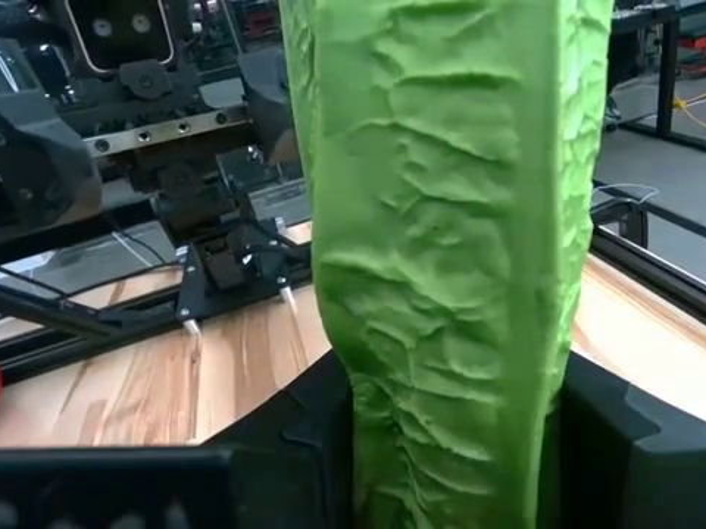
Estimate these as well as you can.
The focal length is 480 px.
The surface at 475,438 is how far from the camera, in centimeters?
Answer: 6.5
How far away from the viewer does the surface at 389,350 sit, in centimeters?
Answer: 6.7
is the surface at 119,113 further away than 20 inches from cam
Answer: no
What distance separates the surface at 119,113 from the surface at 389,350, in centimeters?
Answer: 22.2
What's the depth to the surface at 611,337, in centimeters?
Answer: 36.4
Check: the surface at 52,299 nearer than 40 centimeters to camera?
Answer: no
